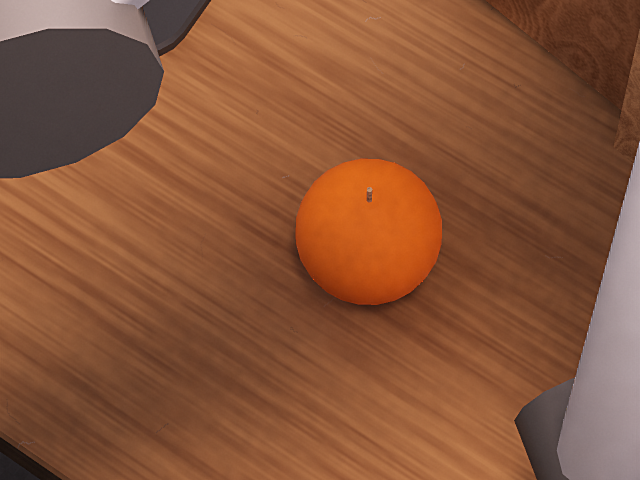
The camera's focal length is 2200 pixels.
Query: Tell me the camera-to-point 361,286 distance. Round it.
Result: approximately 100 cm
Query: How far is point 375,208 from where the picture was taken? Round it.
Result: approximately 100 cm
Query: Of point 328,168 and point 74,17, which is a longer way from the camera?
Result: point 328,168
